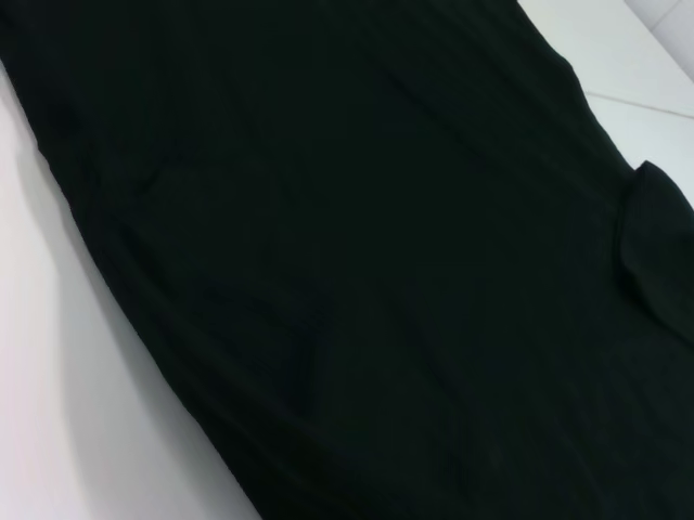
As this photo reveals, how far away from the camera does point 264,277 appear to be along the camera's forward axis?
0.925 feet

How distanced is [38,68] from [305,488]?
20.7 cm

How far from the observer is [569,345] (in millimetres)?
374

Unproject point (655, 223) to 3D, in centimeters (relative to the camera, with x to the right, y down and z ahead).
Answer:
(24.3, -3.1, 51.4)

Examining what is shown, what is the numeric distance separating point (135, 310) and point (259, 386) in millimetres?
53

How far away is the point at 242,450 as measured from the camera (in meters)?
0.232

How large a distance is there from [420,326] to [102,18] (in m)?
0.217

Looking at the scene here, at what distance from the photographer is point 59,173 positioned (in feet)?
0.854

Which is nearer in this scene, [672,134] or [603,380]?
[603,380]

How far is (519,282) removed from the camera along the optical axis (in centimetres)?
38.5

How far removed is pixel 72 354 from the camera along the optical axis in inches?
8.71

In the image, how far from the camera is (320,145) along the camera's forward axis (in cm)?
36.2

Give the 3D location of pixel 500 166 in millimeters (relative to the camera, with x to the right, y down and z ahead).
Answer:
(111, -67, 457)

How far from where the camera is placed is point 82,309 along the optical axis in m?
0.233

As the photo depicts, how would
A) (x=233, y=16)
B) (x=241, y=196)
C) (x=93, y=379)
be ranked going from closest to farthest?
(x=93, y=379)
(x=241, y=196)
(x=233, y=16)

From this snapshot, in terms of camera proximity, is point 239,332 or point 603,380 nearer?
point 239,332

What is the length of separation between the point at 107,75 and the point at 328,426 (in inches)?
7.42

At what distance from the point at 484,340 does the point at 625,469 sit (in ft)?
0.312

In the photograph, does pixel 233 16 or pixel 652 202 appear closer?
pixel 233 16

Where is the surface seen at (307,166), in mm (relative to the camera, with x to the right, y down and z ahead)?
(-17, -51, 345)

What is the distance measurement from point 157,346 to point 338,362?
76mm

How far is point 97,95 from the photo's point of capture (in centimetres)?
29.4

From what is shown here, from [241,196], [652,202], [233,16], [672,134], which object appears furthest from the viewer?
[672,134]
